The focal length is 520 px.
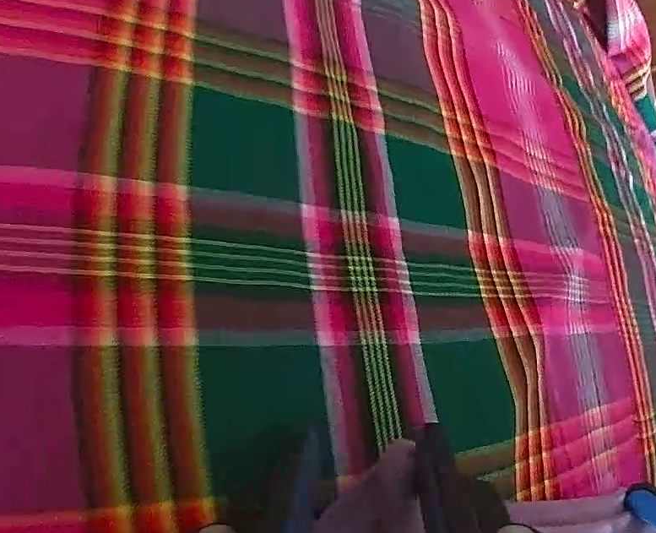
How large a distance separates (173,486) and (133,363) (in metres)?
0.030

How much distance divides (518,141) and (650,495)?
19.0 cm

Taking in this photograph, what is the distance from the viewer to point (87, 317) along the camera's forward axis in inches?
4.31

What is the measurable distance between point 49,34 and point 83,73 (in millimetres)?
18

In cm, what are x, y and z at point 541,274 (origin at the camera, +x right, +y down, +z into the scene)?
(9.6, 0.3, 21.9)

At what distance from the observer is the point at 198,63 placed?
0.489ft

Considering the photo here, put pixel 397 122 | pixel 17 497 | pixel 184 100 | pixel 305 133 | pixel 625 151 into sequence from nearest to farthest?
pixel 17 497
pixel 184 100
pixel 305 133
pixel 397 122
pixel 625 151

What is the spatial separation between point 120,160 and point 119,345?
48 mm

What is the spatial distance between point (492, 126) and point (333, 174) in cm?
11.1

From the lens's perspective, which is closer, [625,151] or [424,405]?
[424,405]

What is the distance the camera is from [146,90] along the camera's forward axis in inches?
5.34

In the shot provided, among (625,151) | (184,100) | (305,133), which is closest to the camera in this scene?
(184,100)

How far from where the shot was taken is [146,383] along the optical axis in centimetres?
11.3

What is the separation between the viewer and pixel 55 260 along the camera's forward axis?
109mm

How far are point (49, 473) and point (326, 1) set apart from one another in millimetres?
194

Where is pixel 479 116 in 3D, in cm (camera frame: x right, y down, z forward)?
(7.1, -7.3, 23.3)

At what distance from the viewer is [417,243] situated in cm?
18.0

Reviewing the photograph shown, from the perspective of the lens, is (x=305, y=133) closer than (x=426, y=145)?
Yes

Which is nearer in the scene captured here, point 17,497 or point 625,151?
point 17,497

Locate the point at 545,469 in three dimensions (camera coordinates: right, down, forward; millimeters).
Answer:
(85, 80, 180)

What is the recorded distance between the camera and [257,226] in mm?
145

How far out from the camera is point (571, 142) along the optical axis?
294 mm

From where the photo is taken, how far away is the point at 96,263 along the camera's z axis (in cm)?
11.5
